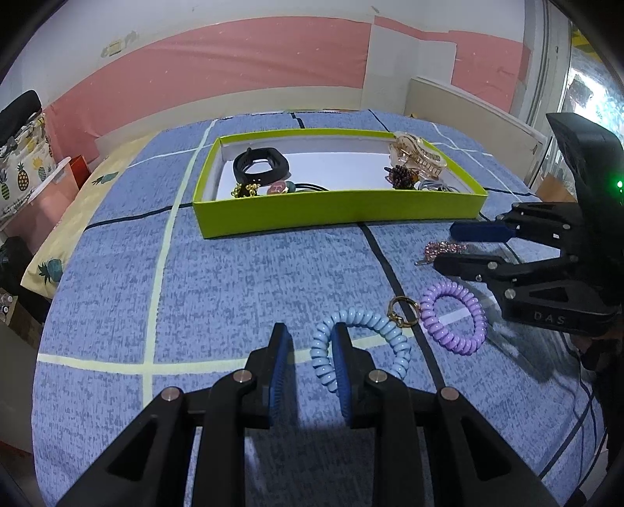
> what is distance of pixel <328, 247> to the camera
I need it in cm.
17.1
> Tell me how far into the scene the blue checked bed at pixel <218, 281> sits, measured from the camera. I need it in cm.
14.9
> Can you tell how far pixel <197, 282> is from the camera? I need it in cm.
14.8
